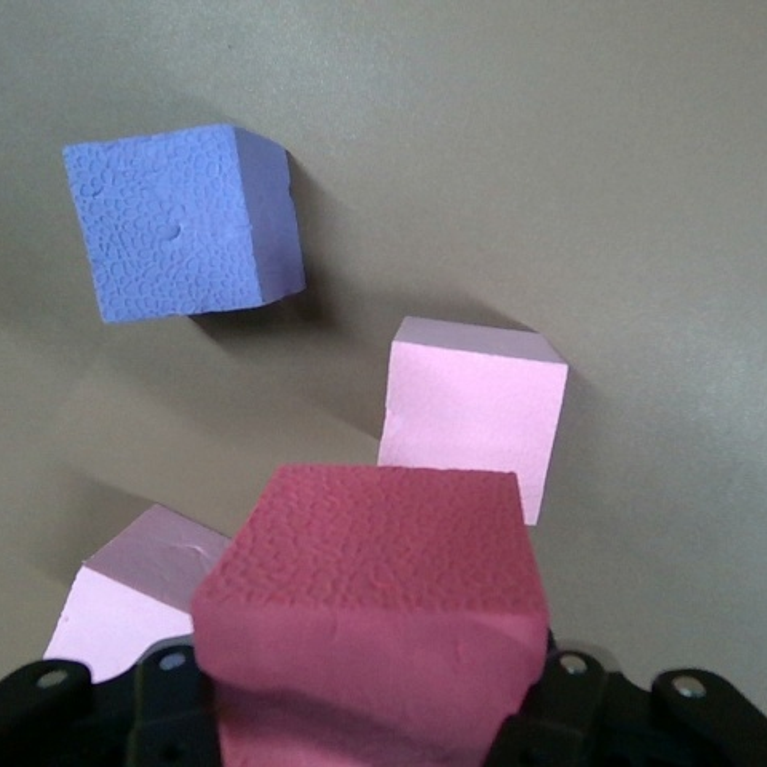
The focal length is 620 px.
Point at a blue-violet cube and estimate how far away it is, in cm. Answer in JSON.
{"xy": [182, 221], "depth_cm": 20.4}
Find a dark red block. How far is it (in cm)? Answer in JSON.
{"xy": [377, 615], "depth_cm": 9.9}
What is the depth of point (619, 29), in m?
0.24
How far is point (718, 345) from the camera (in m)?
0.27
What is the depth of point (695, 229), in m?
0.25
